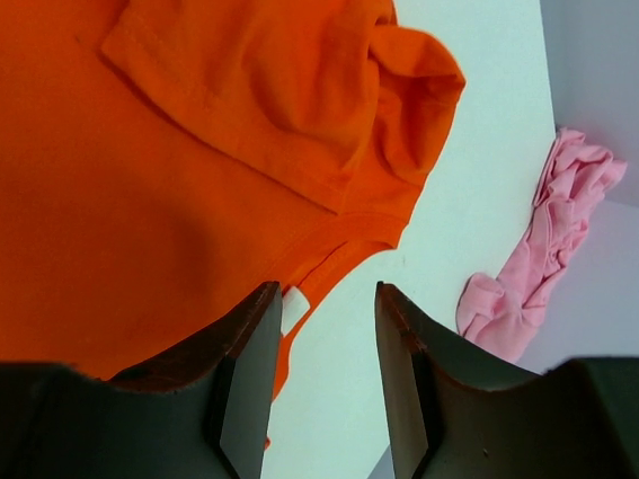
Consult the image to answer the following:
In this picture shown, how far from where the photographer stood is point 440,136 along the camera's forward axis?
0.866ft

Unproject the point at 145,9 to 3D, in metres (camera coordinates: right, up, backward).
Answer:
(-0.065, 0.087, -0.165)

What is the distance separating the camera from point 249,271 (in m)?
0.245

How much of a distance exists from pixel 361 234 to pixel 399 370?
8.04 inches

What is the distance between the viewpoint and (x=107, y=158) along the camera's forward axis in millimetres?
178

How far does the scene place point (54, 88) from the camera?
0.159 m

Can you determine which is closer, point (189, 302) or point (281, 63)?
point (281, 63)

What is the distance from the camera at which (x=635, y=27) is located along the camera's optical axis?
36.3 centimetres

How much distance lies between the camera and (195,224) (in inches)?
8.43

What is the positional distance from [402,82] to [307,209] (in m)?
0.092

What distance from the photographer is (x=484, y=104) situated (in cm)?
36.3

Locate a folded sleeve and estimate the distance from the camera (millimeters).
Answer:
(409, 108), 266 millimeters

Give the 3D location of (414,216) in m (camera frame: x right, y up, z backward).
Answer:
(0.075, 0.018, -0.349)

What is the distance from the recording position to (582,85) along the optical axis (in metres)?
0.445

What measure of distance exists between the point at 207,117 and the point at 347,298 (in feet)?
0.579

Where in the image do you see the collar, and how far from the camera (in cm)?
[343,255], 29.6 cm

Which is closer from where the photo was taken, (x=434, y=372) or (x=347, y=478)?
(x=434, y=372)

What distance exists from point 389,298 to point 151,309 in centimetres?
13.5
